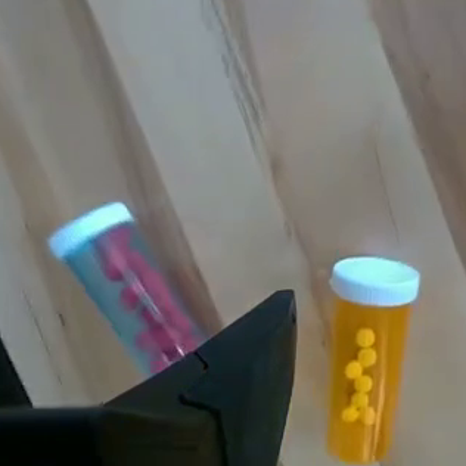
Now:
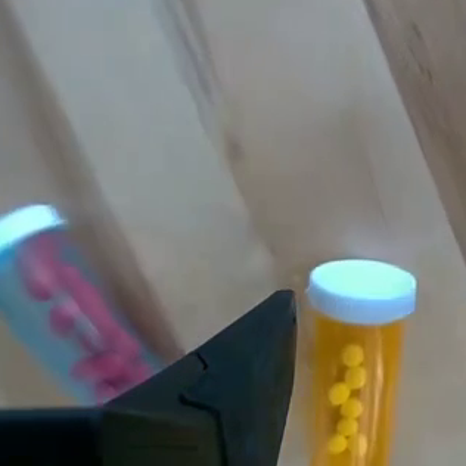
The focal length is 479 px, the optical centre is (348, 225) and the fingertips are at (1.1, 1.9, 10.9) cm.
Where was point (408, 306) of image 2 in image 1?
[413, 294]
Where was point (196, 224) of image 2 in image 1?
[242, 223]
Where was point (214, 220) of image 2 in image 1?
[256, 221]
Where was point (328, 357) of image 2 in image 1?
[344, 337]
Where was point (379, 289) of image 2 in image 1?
[389, 279]
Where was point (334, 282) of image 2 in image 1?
[352, 274]
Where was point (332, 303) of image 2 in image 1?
[350, 290]
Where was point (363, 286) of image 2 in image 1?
[376, 276]
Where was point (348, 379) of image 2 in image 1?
[361, 358]
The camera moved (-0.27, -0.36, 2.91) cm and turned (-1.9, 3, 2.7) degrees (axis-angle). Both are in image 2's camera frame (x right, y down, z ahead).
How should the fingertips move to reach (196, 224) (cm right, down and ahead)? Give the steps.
In image 1: (242, 223)
Lens distortion: small
Corrected for the turn = (242, 223) rotated by (1.9, -3, -2.7) degrees = (215, 213)
Parallax in x = 215 − 196 = 19 px
Pixels from centre = 215 − 348 = -133 px
Depth = (focal length × move right − pixels from centre × move ahead) / parallax = (479 × (-0.27) − (-133) × 2.91) / 19 = (-129.33 − (-387.03)) / 19 = 257.7 / 19 = 13.6 cm
Right of the camera = (x − centre x) × depth / focal length = (196 − 348) × 13.6 / 479 = -4.3 cm
Down from the camera = (y − centre y) × depth / focal length = (224 − 225) × 13.6 / 479 = 0.0 cm
Offset = (right, down, depth) − fingertips = (-4.3, 0.0, 13.6) − (1.1, 1.9, 10.9) = (-5.4, -1.9, 2.7) cm
Between the fingers? no
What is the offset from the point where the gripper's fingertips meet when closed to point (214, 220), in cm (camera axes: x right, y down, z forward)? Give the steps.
In image 1: (256, 221)
Lens distortion: small
Corrected for the turn = (256, 221) rotated by (1.9, -3, -2.7) degrees = (229, 210)
Parallax in x = 229 − 214 = 15 px
Pixels from centre = 229 − 348 = -119 px
Depth = (focal length × move right − pixels from centre × move ahead) / parallax = (479 × (-0.27) − (-119) × 2.91) / 15 = (-129.33 − (-346.29)) / 15 = 216.96 / 15 = 14.5 cm
Right of the camera = (x − centre x) × depth / focal length = (214 − 348) × 14.5 / 479 = -4.1 cm
Down from the camera = (y − centre y) × depth / focal length = (220 − 225) × 14.5 / 479 = -0.2 cm
Offset = (right, down, depth) − fingertips = (-4.1, -0.2, 14.5) − (1.1, 1.9, 10.9) = (-5.2, -2.1, 3.6) cm
Between the fingers? no
